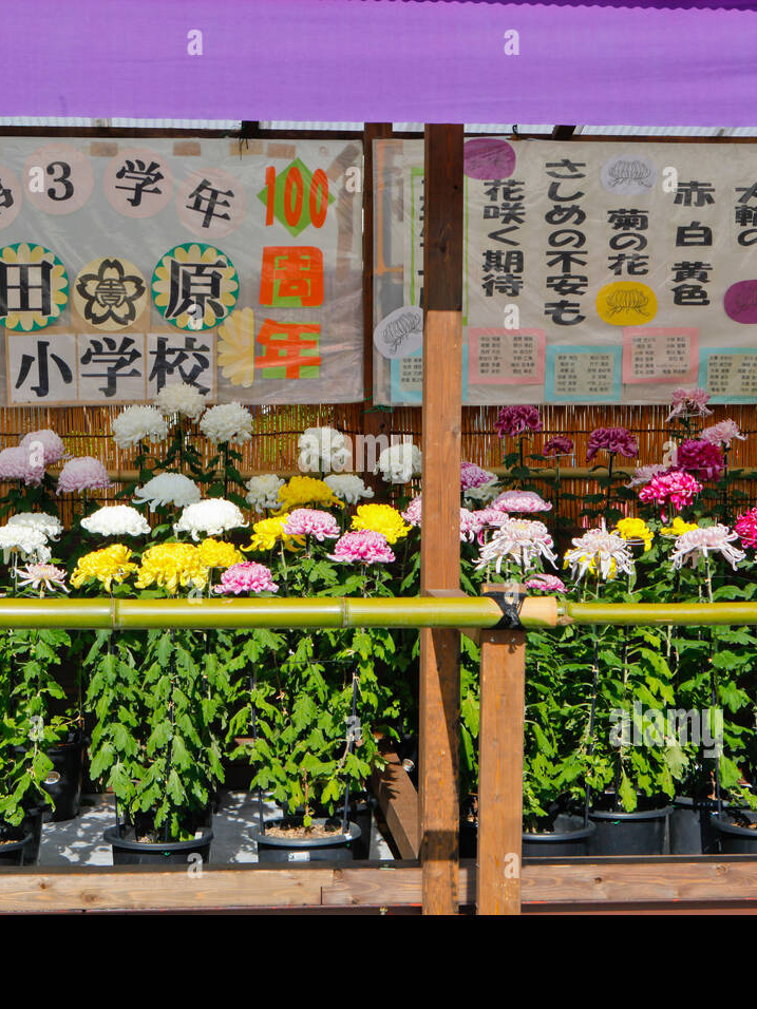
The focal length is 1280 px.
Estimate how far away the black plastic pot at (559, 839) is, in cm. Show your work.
Edges: (522, 836), (593, 834)
Physical size: about 22.4 cm
Size in the image = sqrt((593 - 522)^2 + (836 - 834)^2) = 71 px
Distance = focal length * physical size / size in the image = 1280 * 22.4 / 71 = 403.8 cm
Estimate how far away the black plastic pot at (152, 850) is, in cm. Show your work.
Edges: (104, 838), (212, 838)
Physical size: about 33.0 cm
Size in the image = 212 - 104 = 108 px
Distance = focal length * physical size / size in the image = 1280 * 33.0 / 108 = 391.1 cm
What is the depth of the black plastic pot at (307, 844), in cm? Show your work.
Edges: (254, 838), (360, 836)
Physical size: about 32.8 cm
Size in the image = sqrt((360 - 254)^2 + (838 - 836)^2) = 106 px
Distance = focal length * physical size / size in the image = 1280 * 32.8 / 106 = 396.1 cm
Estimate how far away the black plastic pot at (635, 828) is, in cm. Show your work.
Edges: (592, 833), (667, 830)
Physical size: about 24.0 cm
Size in the image = sqrt((667 - 592)^2 + (833 - 830)^2) = 75 px
Distance = focal length * physical size / size in the image = 1280 * 24.0 / 75 = 409.6 cm
